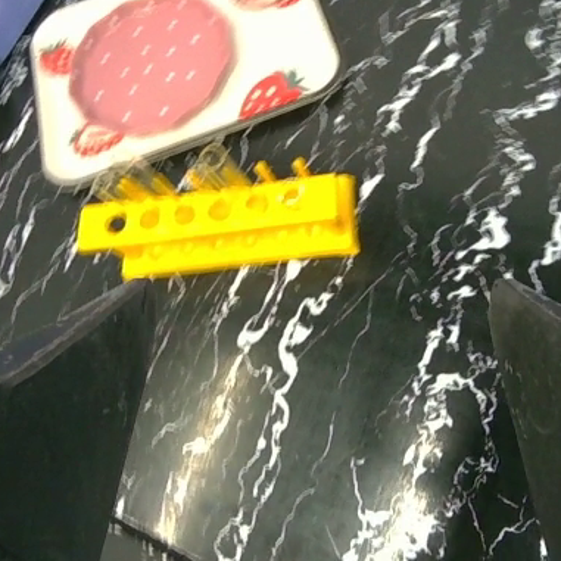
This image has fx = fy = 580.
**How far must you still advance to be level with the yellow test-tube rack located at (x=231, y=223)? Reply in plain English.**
The fingertips would come level with the yellow test-tube rack located at (x=231, y=223) after a forward move of 22.0 centimetres.

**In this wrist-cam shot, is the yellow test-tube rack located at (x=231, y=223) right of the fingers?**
No.

